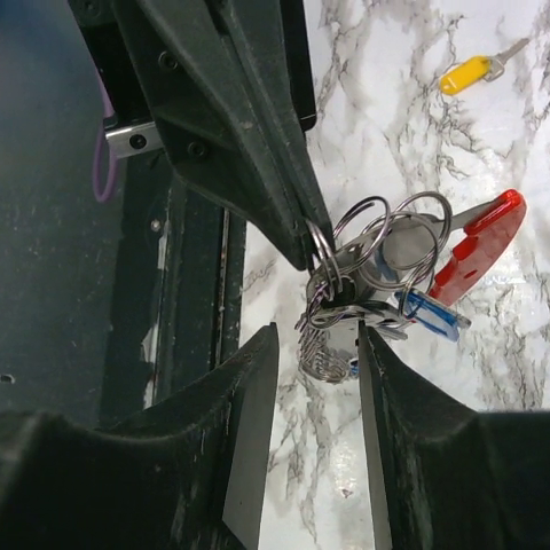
sideways offset the yellow key at <474, 69> vs gripper
Answer in centimeters.
right: 13.8 cm
